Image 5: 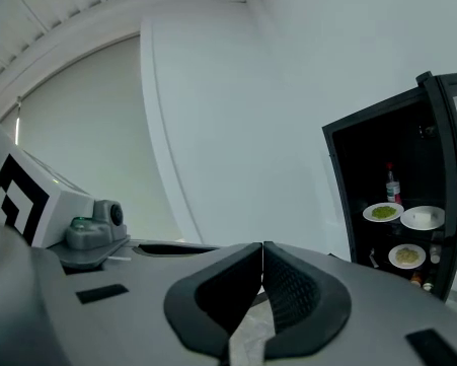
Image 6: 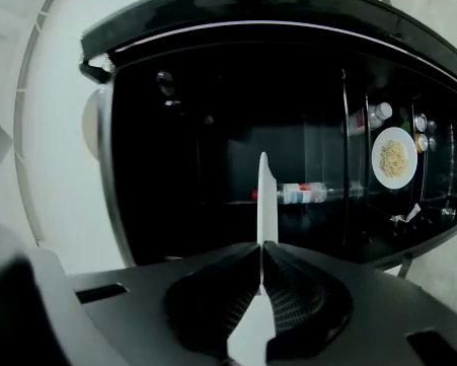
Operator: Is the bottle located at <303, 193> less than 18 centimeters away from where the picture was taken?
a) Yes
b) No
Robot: b)
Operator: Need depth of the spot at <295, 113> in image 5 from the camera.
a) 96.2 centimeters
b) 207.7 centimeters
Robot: a)
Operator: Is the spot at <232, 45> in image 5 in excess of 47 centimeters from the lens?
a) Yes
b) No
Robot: a)
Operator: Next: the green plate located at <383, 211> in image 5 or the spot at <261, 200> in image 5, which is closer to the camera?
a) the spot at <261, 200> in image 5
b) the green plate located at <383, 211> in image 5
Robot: b)
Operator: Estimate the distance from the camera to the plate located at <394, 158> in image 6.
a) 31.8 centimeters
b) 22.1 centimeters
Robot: b)
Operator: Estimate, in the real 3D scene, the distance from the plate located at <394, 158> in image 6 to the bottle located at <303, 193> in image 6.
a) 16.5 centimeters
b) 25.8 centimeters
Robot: b)
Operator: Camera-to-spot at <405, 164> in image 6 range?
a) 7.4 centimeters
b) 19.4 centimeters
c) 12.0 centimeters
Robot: b)
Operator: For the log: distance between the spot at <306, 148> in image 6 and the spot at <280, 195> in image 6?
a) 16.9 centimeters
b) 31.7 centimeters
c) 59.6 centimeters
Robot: a)
